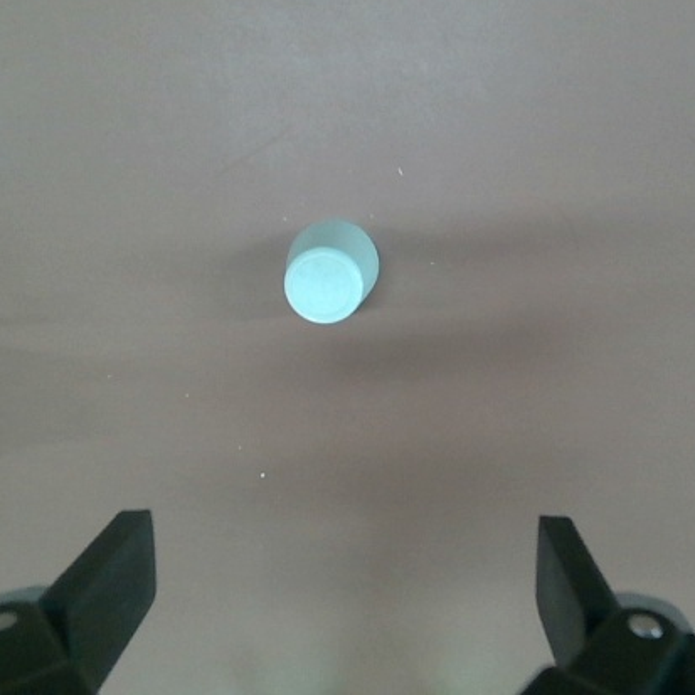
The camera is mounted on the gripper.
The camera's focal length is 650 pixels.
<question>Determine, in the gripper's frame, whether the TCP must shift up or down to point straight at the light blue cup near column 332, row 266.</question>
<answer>up</answer>
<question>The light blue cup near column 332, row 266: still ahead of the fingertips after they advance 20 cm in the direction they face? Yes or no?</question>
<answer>yes</answer>
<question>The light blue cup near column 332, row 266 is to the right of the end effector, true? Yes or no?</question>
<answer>no</answer>
